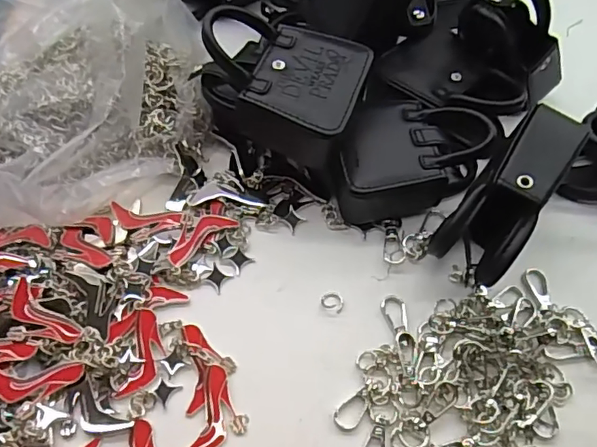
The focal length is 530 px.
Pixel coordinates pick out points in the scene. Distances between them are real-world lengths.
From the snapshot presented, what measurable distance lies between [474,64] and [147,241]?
246mm

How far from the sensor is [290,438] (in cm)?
26.5

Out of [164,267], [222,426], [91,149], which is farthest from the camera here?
[91,149]

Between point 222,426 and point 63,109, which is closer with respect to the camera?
point 222,426

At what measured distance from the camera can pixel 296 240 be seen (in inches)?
12.83

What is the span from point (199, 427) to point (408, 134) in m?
0.207

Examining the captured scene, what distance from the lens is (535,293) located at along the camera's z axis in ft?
1.023

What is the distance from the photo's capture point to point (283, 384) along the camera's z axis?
27.9 centimetres

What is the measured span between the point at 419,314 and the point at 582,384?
0.093m

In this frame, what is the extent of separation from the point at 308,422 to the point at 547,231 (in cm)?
19.4

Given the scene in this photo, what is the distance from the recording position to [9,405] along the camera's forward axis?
10.28 inches

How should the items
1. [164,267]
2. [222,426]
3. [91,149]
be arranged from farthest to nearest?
[91,149] > [164,267] > [222,426]

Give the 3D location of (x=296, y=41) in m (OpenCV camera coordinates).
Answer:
(-0.001, -0.108, 0.315)

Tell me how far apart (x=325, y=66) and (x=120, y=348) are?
0.192m

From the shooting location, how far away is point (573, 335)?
0.297 metres

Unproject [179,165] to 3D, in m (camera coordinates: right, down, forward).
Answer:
(-0.075, -0.037, 0.332)

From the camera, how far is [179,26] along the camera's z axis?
333 mm

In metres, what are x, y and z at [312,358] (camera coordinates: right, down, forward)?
(0.008, 0.073, 0.287)

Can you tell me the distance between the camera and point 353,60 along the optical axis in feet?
1.014

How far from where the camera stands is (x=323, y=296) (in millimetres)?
306

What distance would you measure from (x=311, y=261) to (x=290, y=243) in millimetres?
17

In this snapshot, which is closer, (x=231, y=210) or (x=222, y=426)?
(x=222, y=426)

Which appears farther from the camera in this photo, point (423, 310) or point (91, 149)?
point (91, 149)
